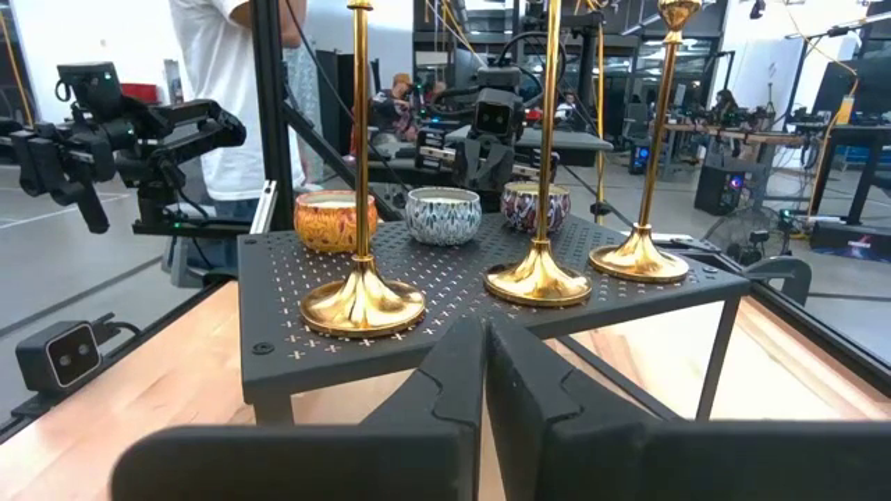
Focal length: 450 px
> Measure how far the brass holder seen at 364,306 is from the gripper's fingertips. Answer in mm. Leave out the unit.
128
